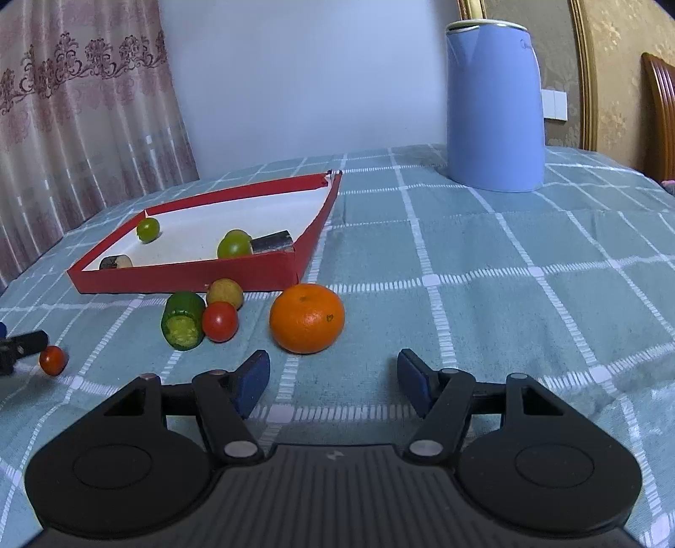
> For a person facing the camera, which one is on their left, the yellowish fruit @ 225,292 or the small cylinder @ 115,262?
the yellowish fruit
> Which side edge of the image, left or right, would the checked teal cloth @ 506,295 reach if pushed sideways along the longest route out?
left
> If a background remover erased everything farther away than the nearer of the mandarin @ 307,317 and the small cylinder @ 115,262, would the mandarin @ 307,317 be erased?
no
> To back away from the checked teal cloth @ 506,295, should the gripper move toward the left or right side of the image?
left
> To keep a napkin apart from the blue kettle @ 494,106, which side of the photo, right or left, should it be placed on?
left
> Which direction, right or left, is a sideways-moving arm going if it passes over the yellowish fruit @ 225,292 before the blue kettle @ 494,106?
right
